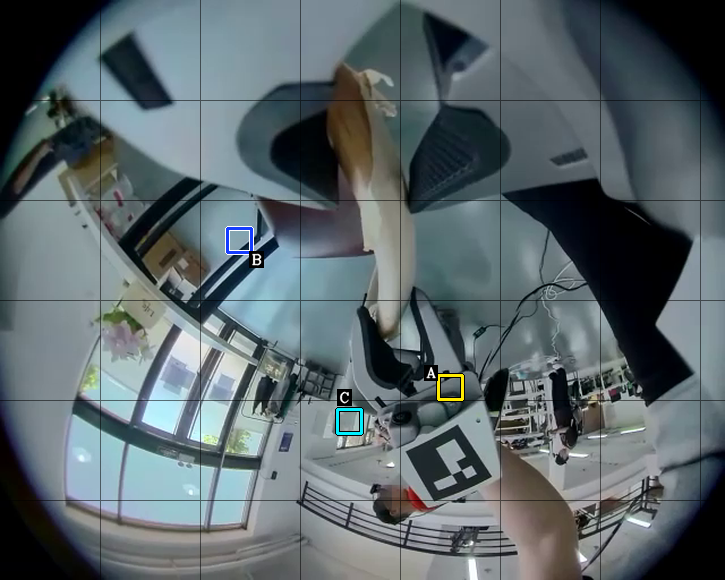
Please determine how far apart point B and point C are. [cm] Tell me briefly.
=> The distance of point B from point C is about 499cm.
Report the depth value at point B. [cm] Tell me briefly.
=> Point B appears at a camera distance of 116cm.
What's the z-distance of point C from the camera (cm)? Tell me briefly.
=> From the viewpoint of this photo, point C is 403cm away.
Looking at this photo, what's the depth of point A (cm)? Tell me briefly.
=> Point A is at a depth of 13cm.
